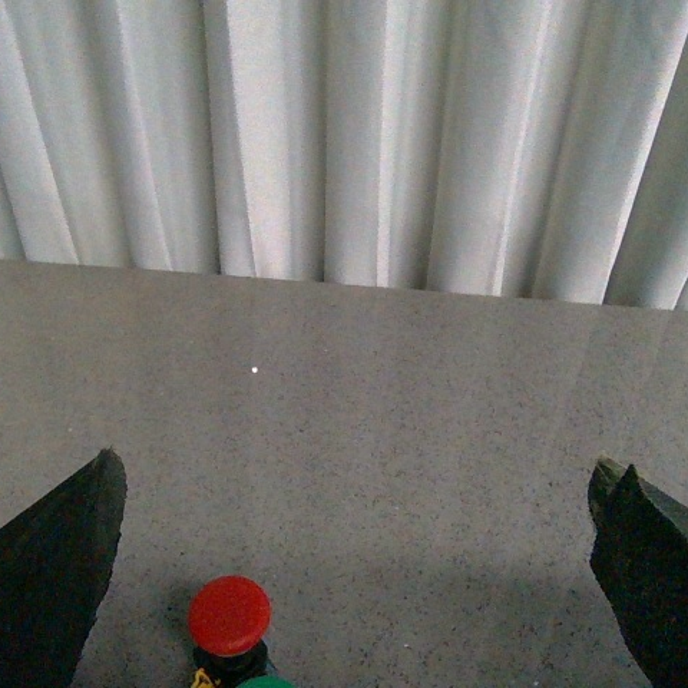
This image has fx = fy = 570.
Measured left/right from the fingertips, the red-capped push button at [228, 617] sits 4.2 cm left.
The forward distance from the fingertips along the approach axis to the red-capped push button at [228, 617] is 8.9 cm.
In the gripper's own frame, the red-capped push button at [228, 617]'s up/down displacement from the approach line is 16.7 cm down.
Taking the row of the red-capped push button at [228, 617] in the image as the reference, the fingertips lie above it.
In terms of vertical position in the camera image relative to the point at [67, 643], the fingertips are further up.
